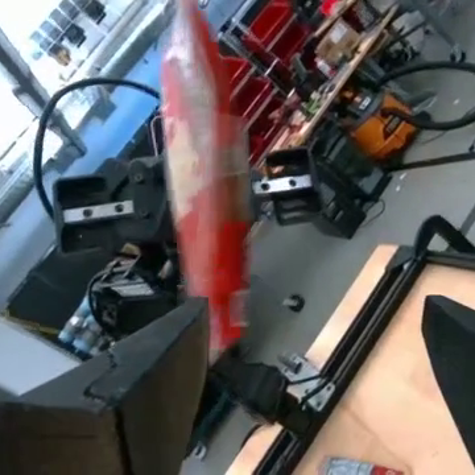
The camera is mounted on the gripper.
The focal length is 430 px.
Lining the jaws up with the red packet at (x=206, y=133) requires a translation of 4 cm to the left and 4 cm up.
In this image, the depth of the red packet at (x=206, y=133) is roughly 17 cm.
